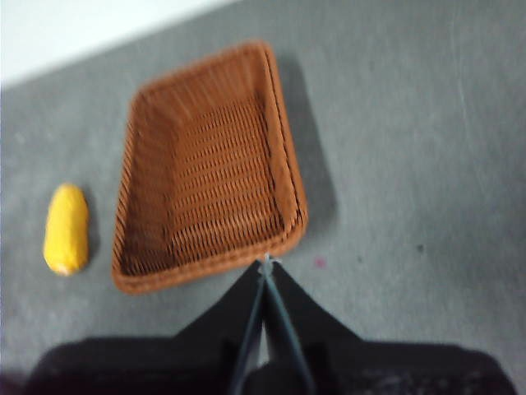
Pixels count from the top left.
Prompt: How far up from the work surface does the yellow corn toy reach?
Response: 0.030 m.

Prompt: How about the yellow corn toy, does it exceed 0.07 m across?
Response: No.

